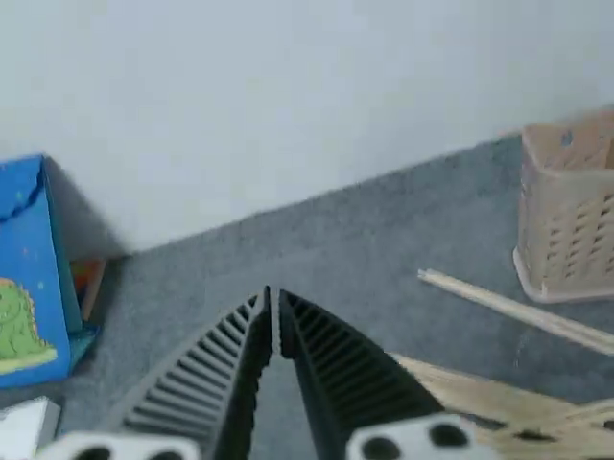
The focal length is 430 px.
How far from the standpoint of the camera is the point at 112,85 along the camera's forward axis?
1.566ft

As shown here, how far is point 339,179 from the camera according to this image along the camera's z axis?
0.59 metres

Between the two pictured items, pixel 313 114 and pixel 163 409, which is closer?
pixel 163 409

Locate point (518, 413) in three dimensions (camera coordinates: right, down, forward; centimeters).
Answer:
(16.6, 14.3, 33.9)

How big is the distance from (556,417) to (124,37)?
0.52 meters

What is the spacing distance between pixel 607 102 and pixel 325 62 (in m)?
0.38

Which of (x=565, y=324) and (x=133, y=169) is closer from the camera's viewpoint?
(x=565, y=324)

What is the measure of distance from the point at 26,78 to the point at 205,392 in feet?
1.65

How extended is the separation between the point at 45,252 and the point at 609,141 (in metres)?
0.57

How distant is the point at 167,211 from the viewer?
0.59 m

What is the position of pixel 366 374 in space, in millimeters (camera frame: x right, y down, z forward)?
(13, 31, 93)

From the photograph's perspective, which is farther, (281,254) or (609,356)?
(281,254)

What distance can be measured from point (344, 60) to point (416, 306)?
28.3 cm

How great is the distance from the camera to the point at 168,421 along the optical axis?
0.08m

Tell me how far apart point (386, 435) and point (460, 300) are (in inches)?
15.04

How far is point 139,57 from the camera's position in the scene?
0.46 m

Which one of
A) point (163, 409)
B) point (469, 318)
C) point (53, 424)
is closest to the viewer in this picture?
point (163, 409)

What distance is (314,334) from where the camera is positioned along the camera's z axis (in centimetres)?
11.1

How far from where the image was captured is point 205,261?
0.57 m

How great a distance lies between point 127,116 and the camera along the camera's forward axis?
0.50m

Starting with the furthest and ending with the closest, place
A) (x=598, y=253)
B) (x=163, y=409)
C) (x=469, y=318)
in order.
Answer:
(x=469, y=318)
(x=598, y=253)
(x=163, y=409)

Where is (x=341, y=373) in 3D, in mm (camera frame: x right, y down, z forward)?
(8, 31, 94)

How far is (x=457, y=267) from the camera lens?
0.46m
